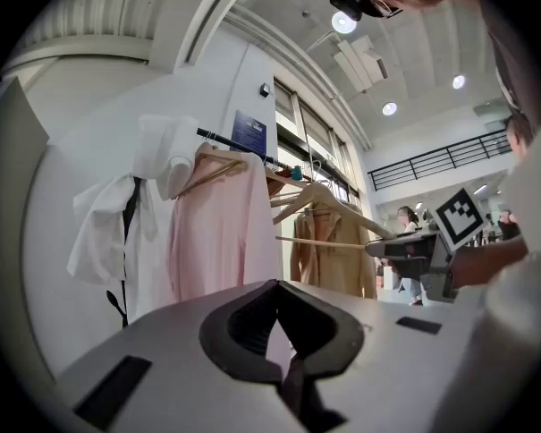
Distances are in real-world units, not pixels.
Straight-line distance, point (306, 168) to point (386, 199): 336 centimeters.
The camera sees point (326, 130) at a depth of 367 centimeters.
In camera coordinates, point (269, 142) has a depth of 109 centimeters.
The nearer to the camera, of point (306, 168) and point (165, 222), is point (165, 222).
Along the camera's viewing axis, point (372, 166) is 382 centimeters out.
The depth of point (386, 199) is 340 centimeters.
The straight-line distance between point (269, 142) and point (165, 222) is 99 centimeters.
